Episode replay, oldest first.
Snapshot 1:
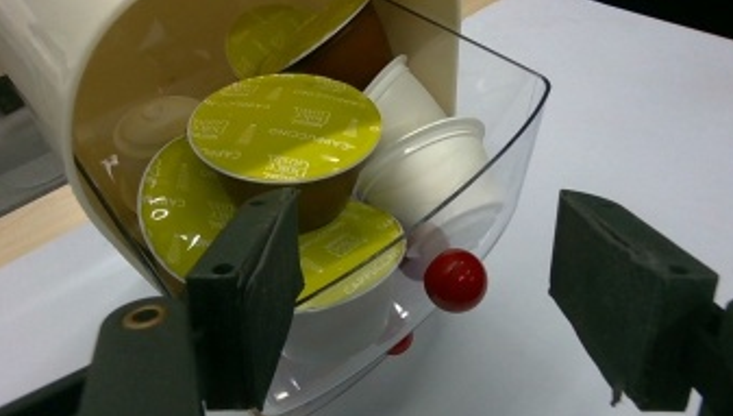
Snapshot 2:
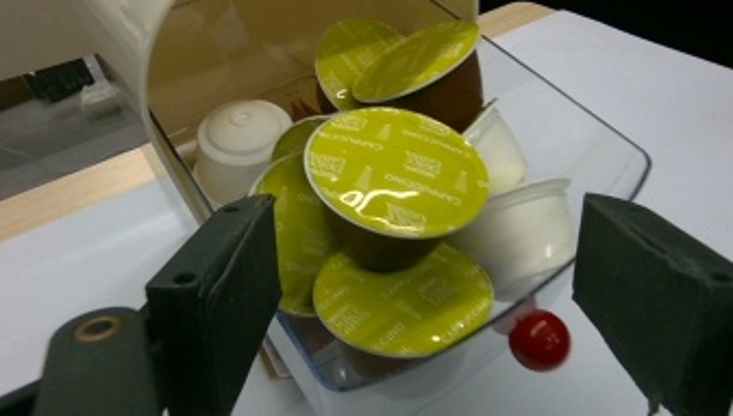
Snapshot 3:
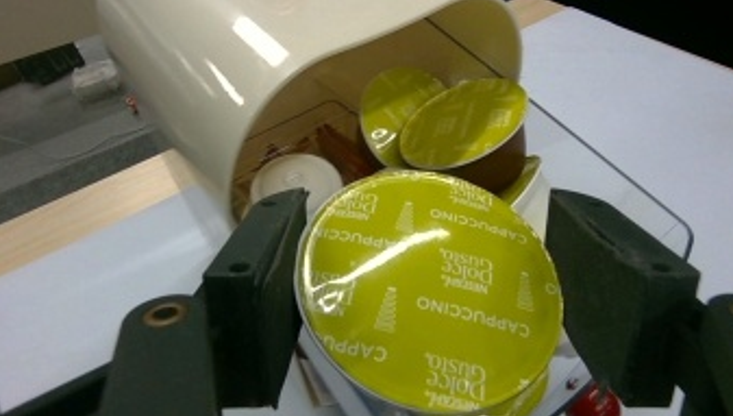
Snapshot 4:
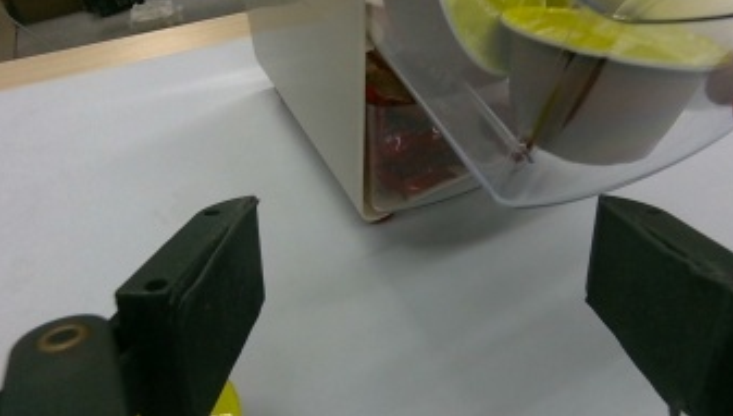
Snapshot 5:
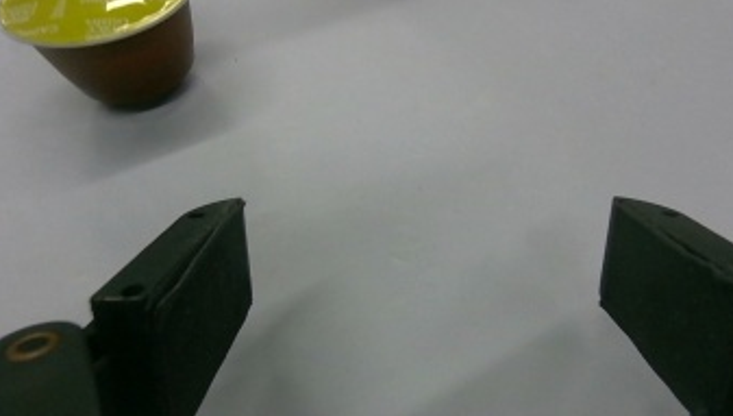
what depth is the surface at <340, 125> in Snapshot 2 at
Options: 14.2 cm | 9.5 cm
14.2 cm
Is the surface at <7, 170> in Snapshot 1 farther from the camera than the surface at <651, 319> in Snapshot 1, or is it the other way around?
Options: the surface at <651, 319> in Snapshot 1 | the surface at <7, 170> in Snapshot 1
the surface at <7, 170> in Snapshot 1
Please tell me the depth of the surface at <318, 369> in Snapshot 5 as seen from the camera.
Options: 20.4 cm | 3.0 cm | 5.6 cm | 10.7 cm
10.7 cm
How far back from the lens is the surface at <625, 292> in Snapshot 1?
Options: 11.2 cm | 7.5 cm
7.5 cm
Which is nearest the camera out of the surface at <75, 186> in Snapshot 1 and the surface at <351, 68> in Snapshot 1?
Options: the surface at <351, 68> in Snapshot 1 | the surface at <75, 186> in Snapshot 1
the surface at <75, 186> in Snapshot 1
